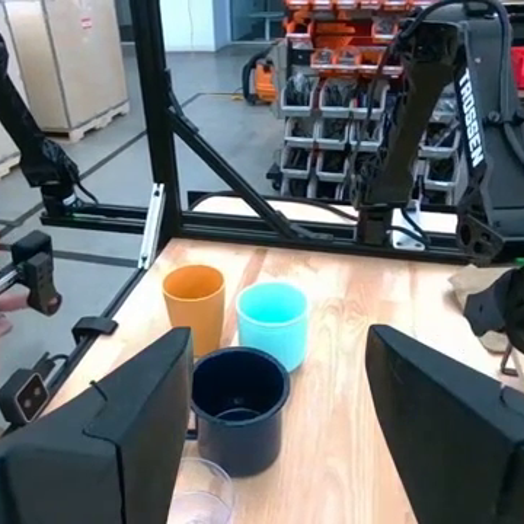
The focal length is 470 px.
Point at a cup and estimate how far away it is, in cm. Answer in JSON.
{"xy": [194, 283], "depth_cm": 59.3}
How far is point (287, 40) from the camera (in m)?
2.245
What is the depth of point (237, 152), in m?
3.535
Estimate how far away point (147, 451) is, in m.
0.069
